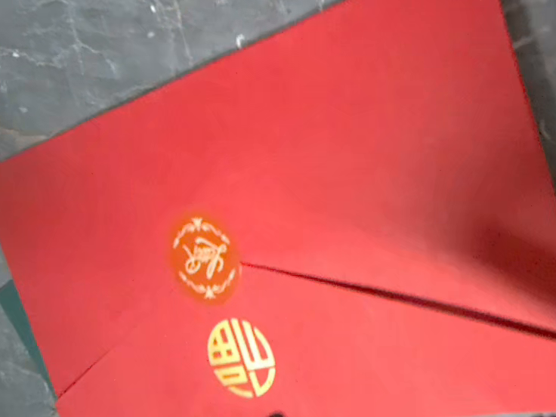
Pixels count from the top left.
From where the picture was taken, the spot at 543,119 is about 0.107 m away.
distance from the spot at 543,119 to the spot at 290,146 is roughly 0.072 m
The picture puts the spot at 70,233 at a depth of 0.217 m.
